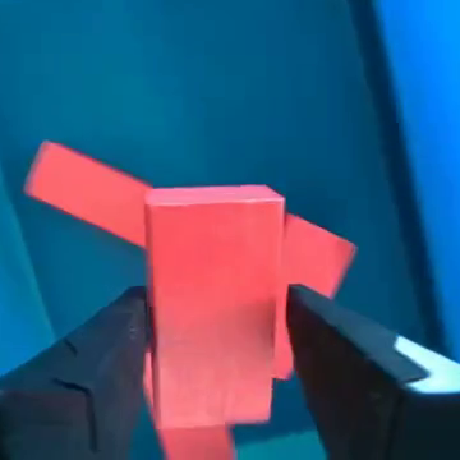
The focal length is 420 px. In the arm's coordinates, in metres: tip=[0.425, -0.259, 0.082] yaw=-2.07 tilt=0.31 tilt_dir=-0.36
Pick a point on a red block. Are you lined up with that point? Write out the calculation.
Red block: pixel (212, 300)
Going straight down, the gripper lands at: (220, 302)
Offset right in the picture ≈ -0.003 m
Offset up in the picture ≈ 0.003 m
Picture right, in the arm's axes = (cos(yaw), sin(yaw)) = (cos(-2.07), sin(-2.07)) = (-0.479, -0.878)
Picture up, in the arm's axes = (-sin(yaw), cos(yaw)) = (0.878, -0.479)
Move = offset right × picture right + offset up × picture up = -0.003 × (-0.479, -0.878) + 0.003 × (0.878, -0.479) = (0.004, 0.001) m
Goal = tip + move = (0.425, -0.259) + (0.004, 0.001) = (0.429, -0.258) m
Length of the move = √(0.004² + 0.001²) = 0.004 m
Lined up (within 0.02 m)? 0.004 < 0.02, so yes
